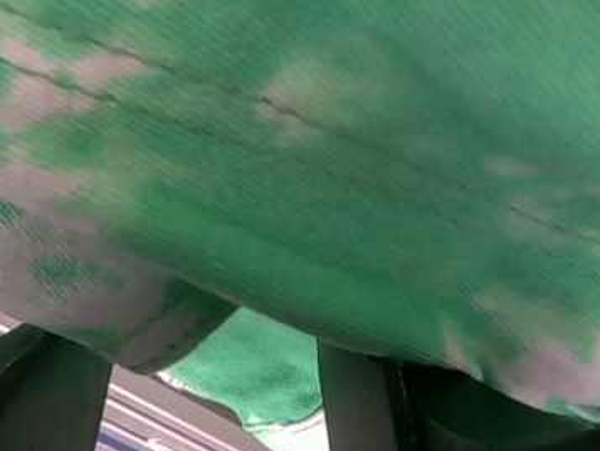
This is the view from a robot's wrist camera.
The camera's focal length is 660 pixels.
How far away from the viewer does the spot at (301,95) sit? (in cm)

7.1 centimetres.

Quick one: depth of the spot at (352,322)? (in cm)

9.0 centimetres.

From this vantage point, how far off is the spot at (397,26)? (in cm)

6.6 centimetres.

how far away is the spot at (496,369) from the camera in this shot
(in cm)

10.0 centimetres.

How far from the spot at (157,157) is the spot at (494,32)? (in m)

0.037 metres.

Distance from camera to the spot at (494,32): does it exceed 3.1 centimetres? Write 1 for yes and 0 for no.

1

